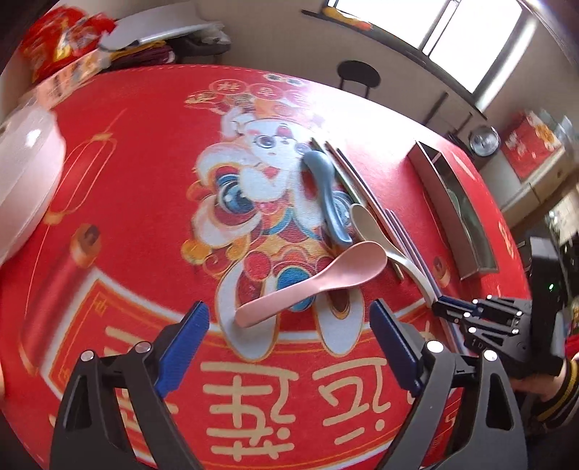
3D distance between the spot at 214,127 and the spot at 441,213:
37.0 cm
the spot at 163,337 depth estimate:
7.6 cm
viewer distance to the spot at 441,213:
30.0 cm
range to the spot at 322,175:
24.8 cm
the spot at 403,277 range from camera:
22.0 cm
